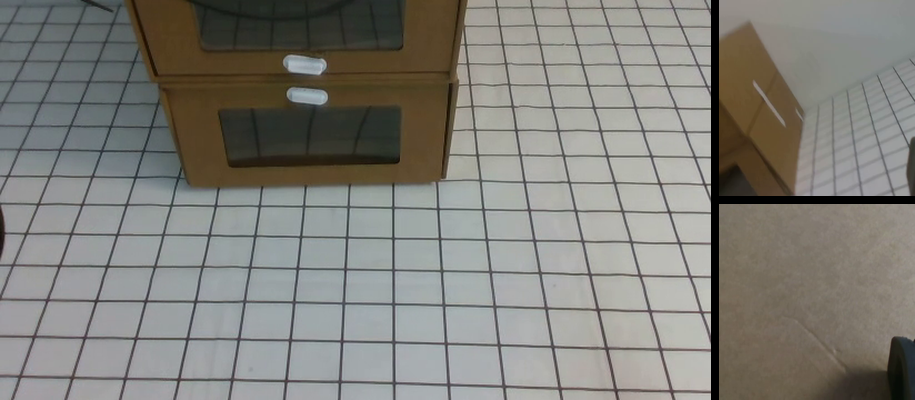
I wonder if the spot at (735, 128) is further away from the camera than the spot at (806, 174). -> No
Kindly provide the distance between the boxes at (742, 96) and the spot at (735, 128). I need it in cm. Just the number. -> 8.1
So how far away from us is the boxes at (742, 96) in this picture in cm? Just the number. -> 52.8
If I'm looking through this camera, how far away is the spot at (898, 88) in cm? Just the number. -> 64.8
